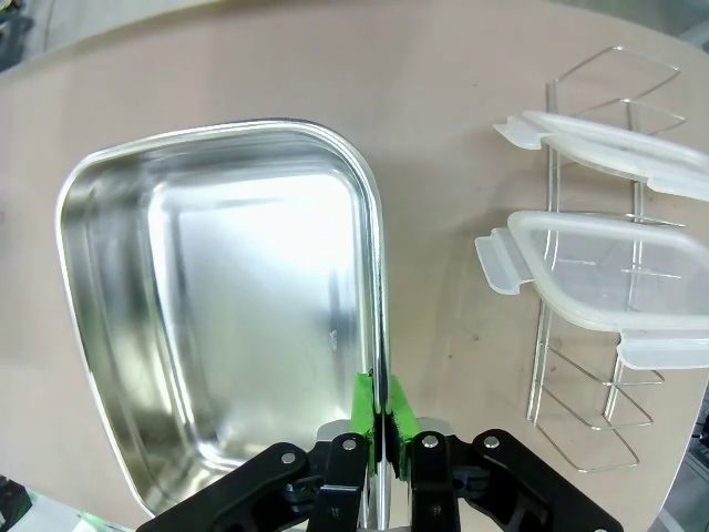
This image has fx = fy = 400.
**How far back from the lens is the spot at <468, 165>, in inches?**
roughly 12.0in

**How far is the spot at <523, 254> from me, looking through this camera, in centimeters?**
roughly 21.7cm

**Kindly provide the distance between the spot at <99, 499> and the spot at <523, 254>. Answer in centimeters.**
roughly 55.9cm

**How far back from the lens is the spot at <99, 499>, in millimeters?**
roughly 395mm

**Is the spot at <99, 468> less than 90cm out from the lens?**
yes

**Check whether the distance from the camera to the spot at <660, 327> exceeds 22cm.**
no

